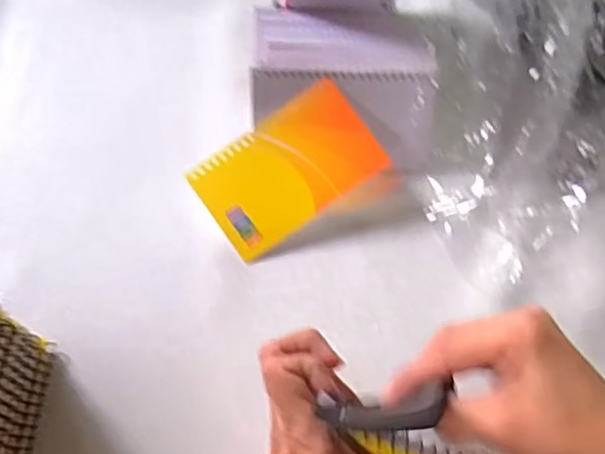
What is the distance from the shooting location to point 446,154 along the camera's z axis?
0.470 m

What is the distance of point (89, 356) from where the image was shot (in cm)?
39.2

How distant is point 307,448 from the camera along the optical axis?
0.296 meters

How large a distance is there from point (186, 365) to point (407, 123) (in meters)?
0.238

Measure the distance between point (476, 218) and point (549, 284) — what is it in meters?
0.069

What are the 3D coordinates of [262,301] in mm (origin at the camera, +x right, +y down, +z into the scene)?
(-27, 51, 421)

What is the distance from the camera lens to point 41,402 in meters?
0.368

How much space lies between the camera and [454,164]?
46.9 cm

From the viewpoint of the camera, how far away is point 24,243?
44.2 centimetres

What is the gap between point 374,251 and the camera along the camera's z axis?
1.475ft

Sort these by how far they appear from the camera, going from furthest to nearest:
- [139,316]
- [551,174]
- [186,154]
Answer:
[186,154] → [551,174] → [139,316]

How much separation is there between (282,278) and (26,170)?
21.9cm

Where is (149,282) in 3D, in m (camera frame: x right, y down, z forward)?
(-0.107, 0.038, 0.432)

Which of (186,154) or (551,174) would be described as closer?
(551,174)

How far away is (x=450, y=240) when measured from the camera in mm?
455

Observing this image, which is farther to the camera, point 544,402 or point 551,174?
point 551,174

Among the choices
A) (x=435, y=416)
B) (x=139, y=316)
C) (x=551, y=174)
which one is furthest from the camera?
(x=551, y=174)

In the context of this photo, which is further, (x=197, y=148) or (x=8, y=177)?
(x=197, y=148)

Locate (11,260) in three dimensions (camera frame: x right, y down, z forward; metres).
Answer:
(-0.202, 0.023, 0.430)

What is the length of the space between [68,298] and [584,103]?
1.345ft

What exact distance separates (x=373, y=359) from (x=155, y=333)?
14.4 cm

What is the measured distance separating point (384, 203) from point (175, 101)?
21.1 centimetres

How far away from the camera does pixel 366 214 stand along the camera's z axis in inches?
17.97
